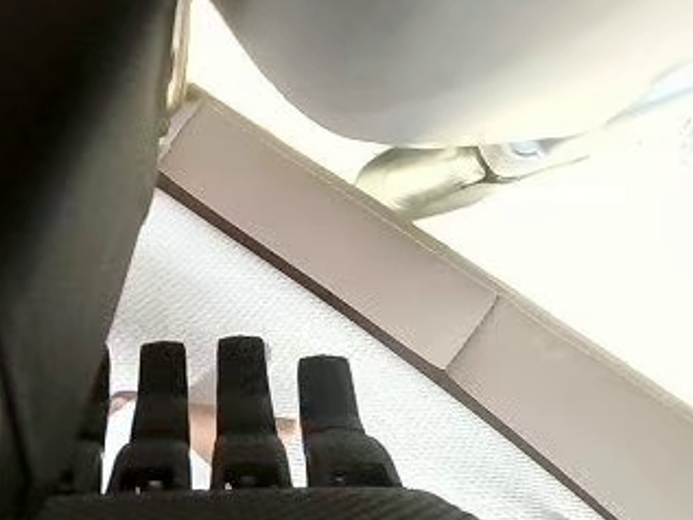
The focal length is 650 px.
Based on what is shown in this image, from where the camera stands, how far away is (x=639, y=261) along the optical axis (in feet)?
1.943

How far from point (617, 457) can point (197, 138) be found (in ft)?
1.189

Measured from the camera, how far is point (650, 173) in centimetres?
58.8

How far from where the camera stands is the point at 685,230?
0.590 m

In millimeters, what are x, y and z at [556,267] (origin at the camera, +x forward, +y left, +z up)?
(593, -157, -9)

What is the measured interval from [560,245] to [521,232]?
3.0 cm

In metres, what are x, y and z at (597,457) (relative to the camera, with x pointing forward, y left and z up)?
(0.488, -0.158, -0.132)

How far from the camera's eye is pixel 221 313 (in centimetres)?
38.0

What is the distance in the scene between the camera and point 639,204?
0.589 metres

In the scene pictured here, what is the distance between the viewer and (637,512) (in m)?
0.485

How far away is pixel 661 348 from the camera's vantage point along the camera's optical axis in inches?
23.44

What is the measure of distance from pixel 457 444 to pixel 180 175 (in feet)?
0.846

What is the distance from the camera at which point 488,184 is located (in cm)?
59.1

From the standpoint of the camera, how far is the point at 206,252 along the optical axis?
41.0 centimetres

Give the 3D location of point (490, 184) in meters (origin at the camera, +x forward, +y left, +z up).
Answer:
(0.592, -0.108, 0.058)
